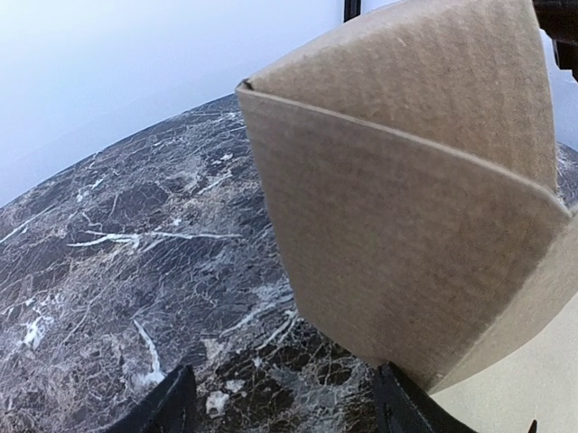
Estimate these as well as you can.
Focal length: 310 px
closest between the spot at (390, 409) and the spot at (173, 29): the spot at (390, 409)
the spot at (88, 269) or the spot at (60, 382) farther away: the spot at (88, 269)
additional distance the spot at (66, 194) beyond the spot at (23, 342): 13.9 centimeters
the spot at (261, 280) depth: 21.6 centimeters
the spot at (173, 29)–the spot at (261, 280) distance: 41.1 centimeters
